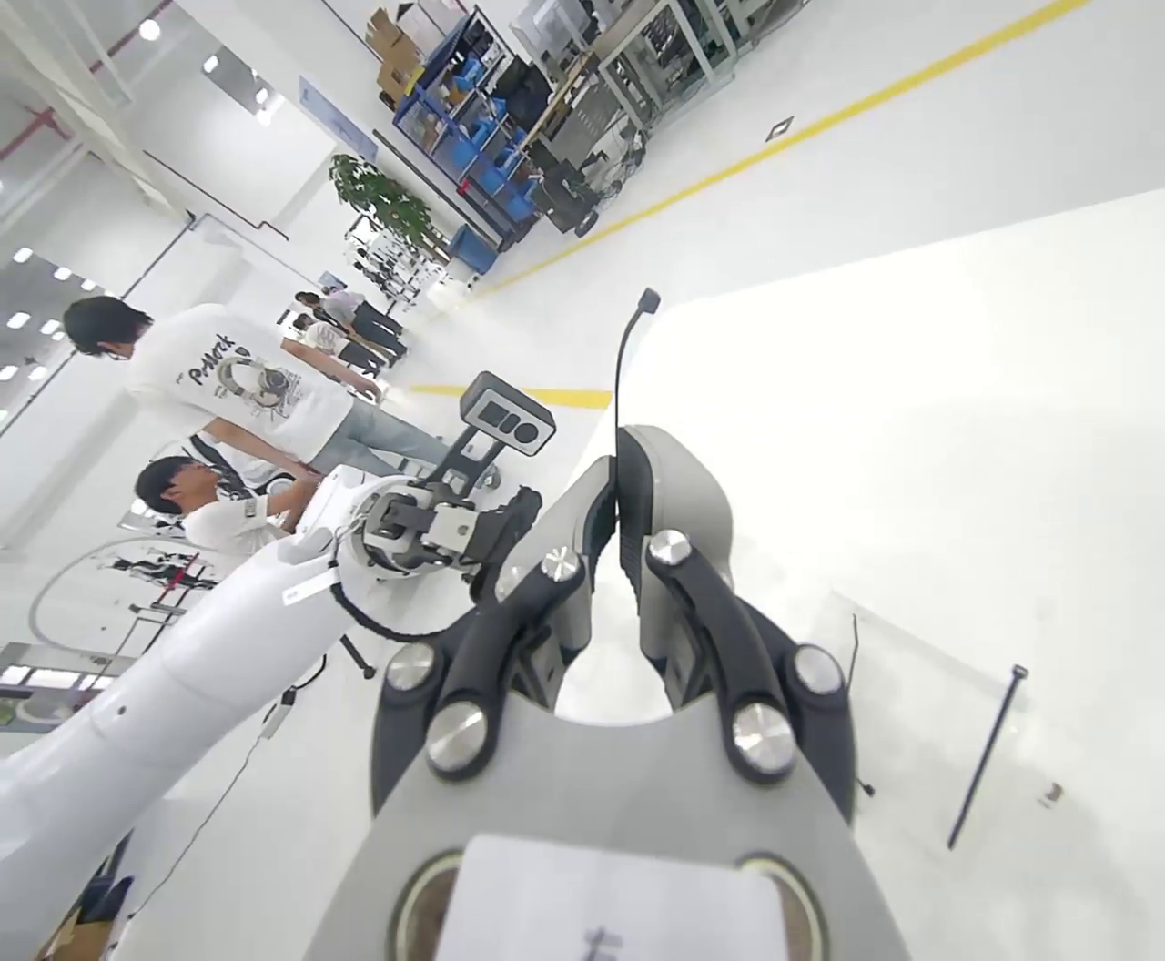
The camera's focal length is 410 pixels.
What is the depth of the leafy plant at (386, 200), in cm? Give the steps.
Real size ≈ 55.7 cm
Opposite edges: (372, 220), (399, 183)
Size in the image = √((399 − 372)² + (220 − 183)²) = 46 px
Distance = focal length × real size ÷ size in the image = 410 × 55.7 ÷ 46 = 496.5 cm
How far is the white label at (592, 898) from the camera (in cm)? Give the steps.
Real size ≈ 3.6 cm
Opposite edges: (452, 898), (779, 898)
Size in the image = 779 − 452 = 327 px
Distance = focal length × real size ÷ size in the image = 410 × 3.6 ÷ 327 = 4.5 cm
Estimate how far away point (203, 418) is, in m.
1.475
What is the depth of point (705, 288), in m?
1.905
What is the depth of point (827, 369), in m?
0.387
